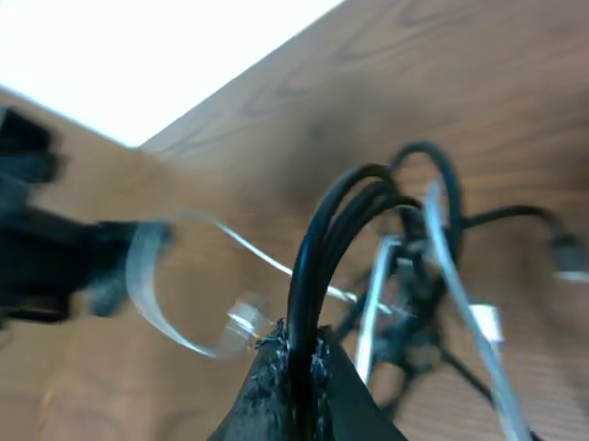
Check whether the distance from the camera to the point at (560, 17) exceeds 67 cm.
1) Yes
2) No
2

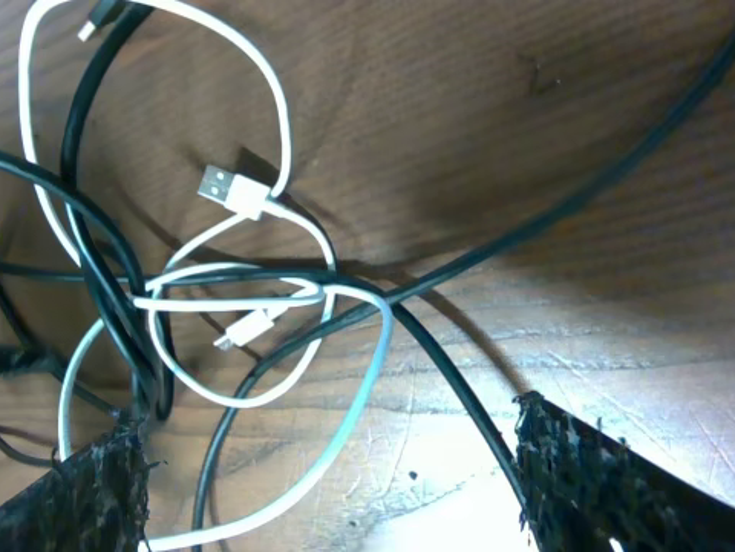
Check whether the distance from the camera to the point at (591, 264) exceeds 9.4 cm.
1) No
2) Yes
2

